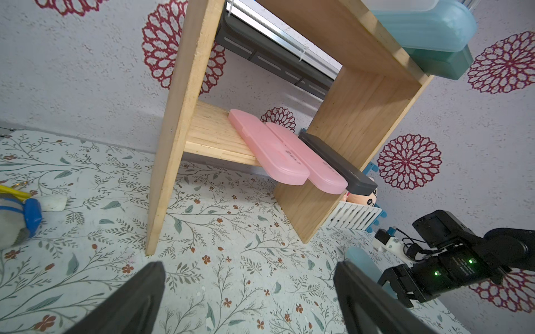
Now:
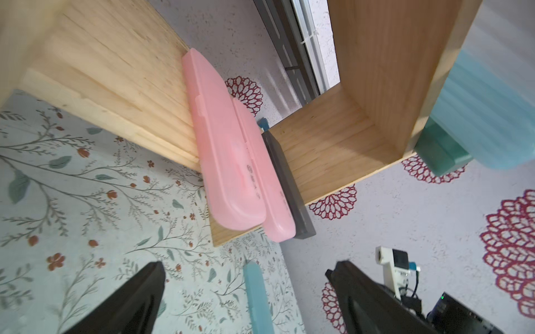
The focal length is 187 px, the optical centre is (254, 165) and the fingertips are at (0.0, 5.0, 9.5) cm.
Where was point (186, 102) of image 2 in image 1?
[238, 135]
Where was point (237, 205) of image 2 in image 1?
[285, 168]
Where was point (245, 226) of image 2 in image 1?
[295, 179]
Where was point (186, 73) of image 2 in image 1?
[232, 122]
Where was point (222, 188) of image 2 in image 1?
[272, 162]
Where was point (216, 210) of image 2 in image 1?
[271, 172]
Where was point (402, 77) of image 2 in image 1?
[360, 40]
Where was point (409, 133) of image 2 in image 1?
[401, 66]
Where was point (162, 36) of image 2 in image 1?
[214, 112]
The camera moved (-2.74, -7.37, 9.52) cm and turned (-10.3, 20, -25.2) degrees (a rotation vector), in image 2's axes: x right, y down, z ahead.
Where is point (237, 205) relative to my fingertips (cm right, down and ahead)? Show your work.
In image 1: (285, 168)
Lens distortion: small
With the camera's turn undone = (285, 168) rotated by (10.3, -20, 25.2) degrees = (224, 134)
Parallax in y = 134 - 205 = -71 px
Pixels from centre = 134 - 165 = -31 px
Depth = (focal length · move down - pixels from centre · move ahead) / parallax = (187 · (-7.37) - (-31) · 9.52) / (-71) = (-1378.19 - (-295.12)) / (-71) = -1083.07 / (-71) = 15.3 cm
Right of the camera ≈ -1.4 cm
Down from the camera ≈ 3.1 cm
Offset = (right, down, depth) - fingertips = (-1.4, 3.1, 15.3) - (0.0, 5.0, 9.5) = (-1.4, -1.9, 5.8) cm
Between the fingers? no
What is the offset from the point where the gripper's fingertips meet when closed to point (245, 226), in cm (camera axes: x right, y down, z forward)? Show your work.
In image 1: (295, 179)
Lens distortion: small
With the camera's turn undone = (295, 179) rotated by (10.3, -20, 25.2) degrees = (228, 148)
Parallax in y = 148 - 226 = -78 px
Pixels from centre = 148 - 165 = -17 px
Depth = (focal length · move down - pixels from centre · move ahead) / parallax = (187 · (-7.37) - (-17) · 9.52) / (-78) = (-1378.19 - (-161.84)) / (-78) = -1216.35 / (-78) = 15.6 cm
Right of the camera ≈ -0.8 cm
Down from the camera ≈ 4.8 cm
Offset = (right, down, depth) - fingertips = (-0.8, 4.8, 15.6) - (0.0, 5.0, 9.5) = (-0.8, -0.2, 6.1) cm
Between the fingers? no
